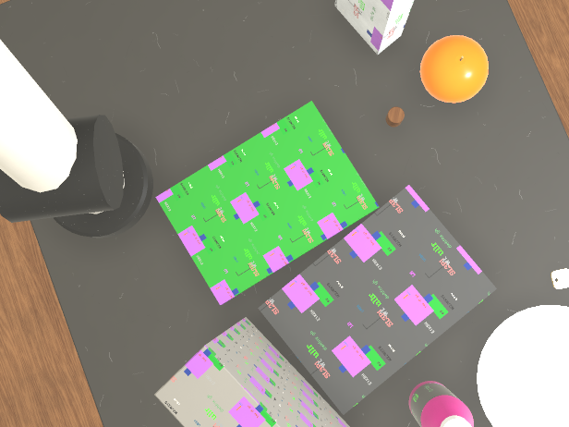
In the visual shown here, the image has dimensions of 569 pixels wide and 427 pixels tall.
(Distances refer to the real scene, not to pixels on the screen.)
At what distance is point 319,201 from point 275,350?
18.4 cm

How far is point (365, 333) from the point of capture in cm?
78.3

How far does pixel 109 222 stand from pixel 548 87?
1220mm

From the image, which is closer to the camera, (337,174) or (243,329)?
(243,329)

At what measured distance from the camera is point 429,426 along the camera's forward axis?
0.684m

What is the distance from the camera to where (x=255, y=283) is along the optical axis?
31.49 inches

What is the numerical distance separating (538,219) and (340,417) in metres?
0.334

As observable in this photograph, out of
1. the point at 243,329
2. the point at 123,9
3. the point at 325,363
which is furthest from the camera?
the point at 123,9

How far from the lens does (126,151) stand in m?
0.804

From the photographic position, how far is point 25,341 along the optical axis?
1.631m

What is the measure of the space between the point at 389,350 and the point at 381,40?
0.359m

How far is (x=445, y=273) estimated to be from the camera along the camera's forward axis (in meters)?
0.785

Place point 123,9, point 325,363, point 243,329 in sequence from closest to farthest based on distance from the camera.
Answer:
point 243,329 < point 325,363 < point 123,9

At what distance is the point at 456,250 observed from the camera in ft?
2.579

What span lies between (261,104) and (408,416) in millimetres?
414

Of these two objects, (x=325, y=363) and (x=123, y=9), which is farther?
(x=123, y=9)

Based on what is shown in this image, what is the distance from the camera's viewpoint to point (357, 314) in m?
0.785

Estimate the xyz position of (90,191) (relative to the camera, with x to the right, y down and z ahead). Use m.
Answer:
(-0.188, -0.021, 0.654)

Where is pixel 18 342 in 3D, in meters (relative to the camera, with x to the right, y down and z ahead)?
(-0.642, 0.312, 1.632)

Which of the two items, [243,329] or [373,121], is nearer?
[243,329]

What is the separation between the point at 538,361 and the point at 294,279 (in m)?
0.301

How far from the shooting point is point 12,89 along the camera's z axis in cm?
51.8

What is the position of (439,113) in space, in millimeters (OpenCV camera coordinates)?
(189, -123, 827)
